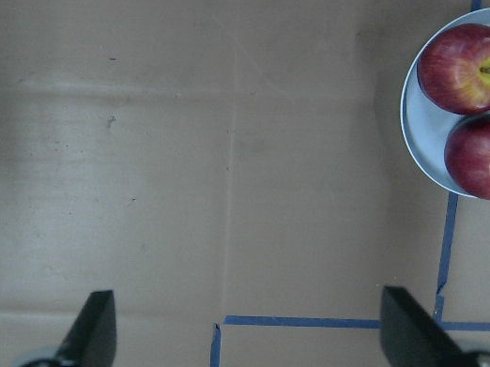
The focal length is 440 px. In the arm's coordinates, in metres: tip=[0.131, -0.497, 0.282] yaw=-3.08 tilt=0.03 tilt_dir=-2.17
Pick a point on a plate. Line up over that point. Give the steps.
Plate: at (427, 125)
Where the gripper would land: (222, 178)
Error right in the picture ≈ 0.203 m
Error up in the picture ≈ 0.050 m
Picture right, in the arm's axes = (cos(yaw), sin(yaw)) = (cos(-3.08), sin(-3.08)) = (-0.998, -0.062)
Picture up, in the arm's axes = (-sin(yaw), cos(yaw)) = (0.062, -0.998)
Move = error right × picture right + error up × picture up = 0.203 × (-0.998, -0.062) + 0.050 × (0.062, -0.998) = (-0.199, -0.062) m
Goal = tip + move = (0.131, -0.497) + (-0.199, -0.062) = (-0.068, -0.559) m
Distance to move = √((-0.199)² + (-0.062)²) = 0.208 m
Lined up to begin with (within 0.02 m)? 0.208 ≥ 0.02, so no
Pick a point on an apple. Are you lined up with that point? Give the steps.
Apple: at (465, 67)
Where the gripper would land: (222, 178)
Error right in the picture ≈ 0.202 m
Error up in the picture ≈ 0.101 m
Picture right, in the arm's axes = (cos(yaw), sin(yaw)) = (cos(-3.08), sin(-3.08)) = (-0.998, -0.062)
Picture up, in the arm's axes = (-sin(yaw), cos(yaw)) = (0.062, -0.998)
Move = error right × picture right + error up × picture up = 0.202 × (-0.998, -0.062) + 0.101 × (0.062, -0.998) = (-0.195, -0.113) m
Goal = tip + move = (0.131, -0.497) + (-0.195, -0.113) = (-0.064, -0.610) m
Distance to move = √((-0.195)² + (-0.113)²) = 0.225 m
Lined up (within 0.02 m)? 0.225 ≥ 0.02, so no
